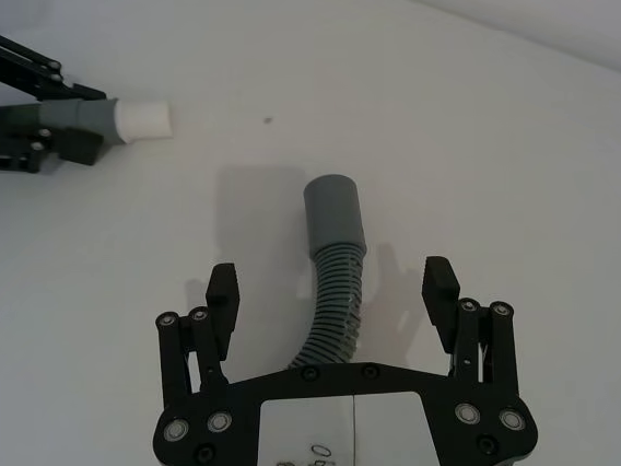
**For this image, determine the depth of the table located at column 532, row 125. Report lengths in millimeters. Digits only.**
238

**Give me the range from the camera to point column 453, row 172. Report lengths in millimeters. Digits only.**
230

**Camera distance of point column 387, row 120 in millimeters? Digits only.**
246

**Which is the far one, point column 229, row 443 or point column 248, row 237?**
point column 248, row 237

**Distance from the table located at column 532, row 125 to point column 453, row 172 in millimeters? Digits only.**
57

